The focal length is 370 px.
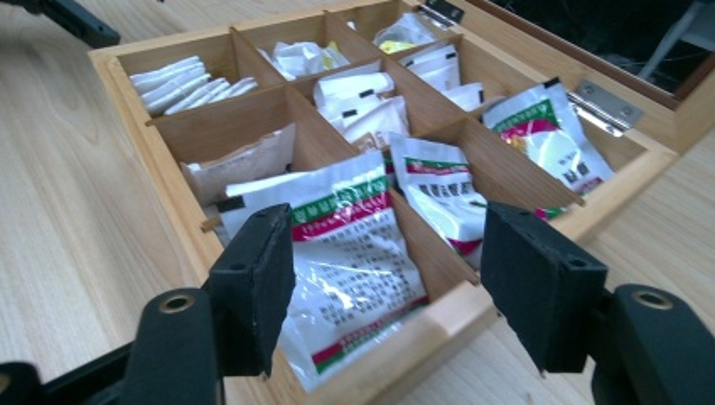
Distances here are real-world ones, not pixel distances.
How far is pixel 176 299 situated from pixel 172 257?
16.0 cm

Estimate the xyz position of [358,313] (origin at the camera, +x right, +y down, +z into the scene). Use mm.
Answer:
(1, 42, 139)

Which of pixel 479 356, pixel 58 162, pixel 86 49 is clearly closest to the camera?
pixel 479 356

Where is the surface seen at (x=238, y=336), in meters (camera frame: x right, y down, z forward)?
(-0.022, 0.025, 0.068)

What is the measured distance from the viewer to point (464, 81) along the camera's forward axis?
10.51 inches

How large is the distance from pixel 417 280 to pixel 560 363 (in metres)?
0.084

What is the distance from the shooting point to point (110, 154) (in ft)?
0.832

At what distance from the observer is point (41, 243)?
0.674 feet

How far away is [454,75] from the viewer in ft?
0.842

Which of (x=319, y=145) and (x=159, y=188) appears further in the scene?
(x=319, y=145)

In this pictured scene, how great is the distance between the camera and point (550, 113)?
8.46 inches

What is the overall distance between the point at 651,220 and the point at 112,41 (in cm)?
40.1

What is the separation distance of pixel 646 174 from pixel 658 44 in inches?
83.12

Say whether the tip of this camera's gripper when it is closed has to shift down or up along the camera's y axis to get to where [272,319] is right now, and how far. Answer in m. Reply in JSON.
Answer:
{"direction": "down", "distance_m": 0.018}

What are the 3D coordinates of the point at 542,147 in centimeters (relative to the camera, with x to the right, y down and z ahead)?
(10.6, -3.1, 21.0)

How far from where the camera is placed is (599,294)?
67mm

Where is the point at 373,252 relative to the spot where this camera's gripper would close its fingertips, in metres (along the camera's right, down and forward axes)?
(-0.002, 0.013, 0.034)

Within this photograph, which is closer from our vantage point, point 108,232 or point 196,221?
point 196,221

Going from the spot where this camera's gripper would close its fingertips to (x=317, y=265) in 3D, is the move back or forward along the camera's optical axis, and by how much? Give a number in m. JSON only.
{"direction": "forward", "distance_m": 0.031}

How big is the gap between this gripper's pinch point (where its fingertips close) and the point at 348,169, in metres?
0.041

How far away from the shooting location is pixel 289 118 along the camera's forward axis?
20.7cm

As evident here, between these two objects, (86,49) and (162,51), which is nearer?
(162,51)

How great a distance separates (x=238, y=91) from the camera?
21.3cm

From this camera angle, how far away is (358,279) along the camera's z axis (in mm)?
146

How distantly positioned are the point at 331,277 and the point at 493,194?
105 millimetres

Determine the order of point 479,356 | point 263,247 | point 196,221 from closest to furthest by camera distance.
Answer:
point 263,247 → point 196,221 → point 479,356

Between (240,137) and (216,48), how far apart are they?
2.87 inches
